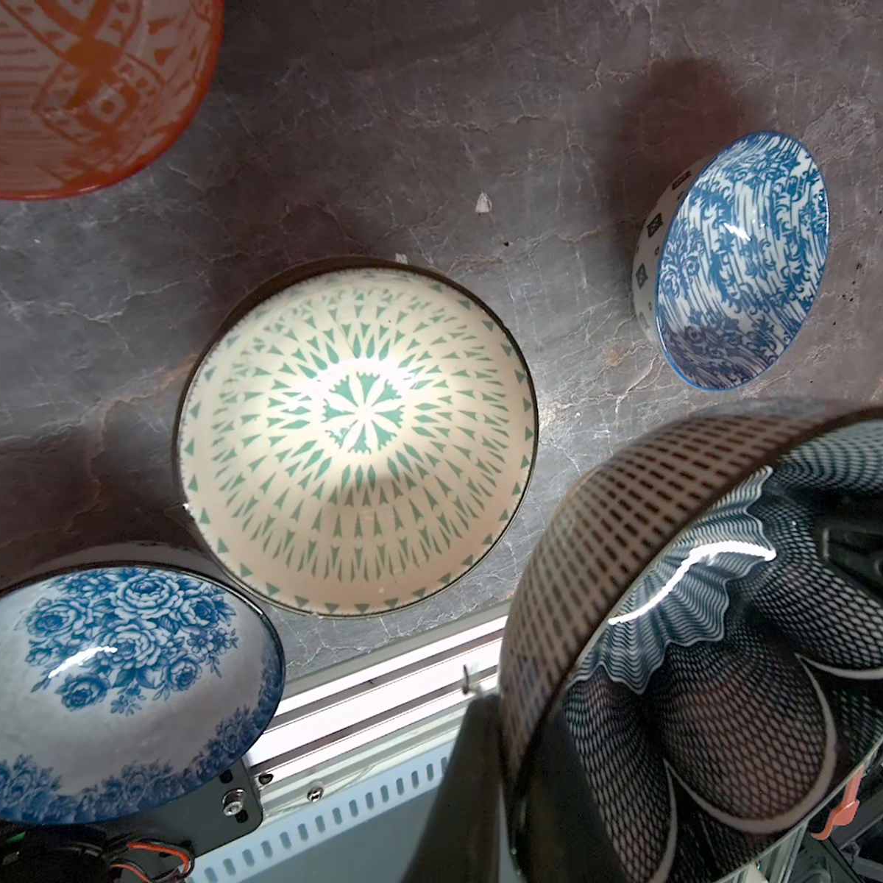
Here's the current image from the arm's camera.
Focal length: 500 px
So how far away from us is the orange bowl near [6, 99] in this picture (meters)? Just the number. 0.152
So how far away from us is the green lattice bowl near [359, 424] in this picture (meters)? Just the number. 0.209
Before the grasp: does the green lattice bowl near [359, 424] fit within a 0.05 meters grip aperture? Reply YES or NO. NO
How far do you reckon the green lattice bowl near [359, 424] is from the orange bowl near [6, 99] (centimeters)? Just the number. 14.2
